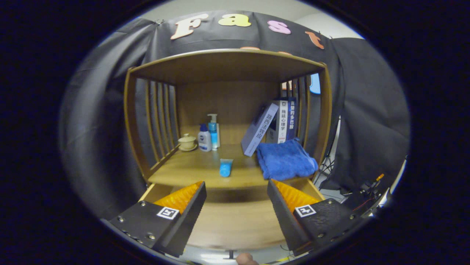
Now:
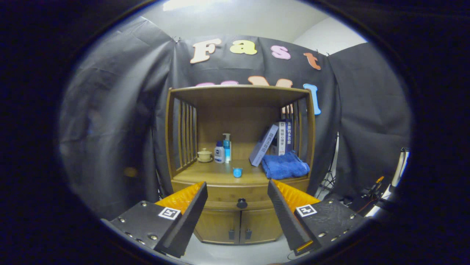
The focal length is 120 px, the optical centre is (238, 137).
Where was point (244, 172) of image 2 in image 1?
[234, 166]
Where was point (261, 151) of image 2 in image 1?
[256, 137]
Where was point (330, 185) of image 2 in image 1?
[327, 171]
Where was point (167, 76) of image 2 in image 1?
[144, 56]
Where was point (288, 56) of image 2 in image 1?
[287, 31]
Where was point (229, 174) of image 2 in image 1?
[217, 169]
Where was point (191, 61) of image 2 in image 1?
[171, 37]
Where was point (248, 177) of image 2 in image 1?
[240, 175]
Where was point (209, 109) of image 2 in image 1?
[191, 85]
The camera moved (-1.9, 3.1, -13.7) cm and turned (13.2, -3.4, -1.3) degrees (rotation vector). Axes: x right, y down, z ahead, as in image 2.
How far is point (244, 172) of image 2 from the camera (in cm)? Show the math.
In image 1: (234, 166)
Lens distortion: too large to triangulate
Depth ≈ 50.5 cm
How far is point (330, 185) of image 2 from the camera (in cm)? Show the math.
In image 1: (327, 171)
Lens distortion: too large to triangulate
Depth ≈ 97.3 cm
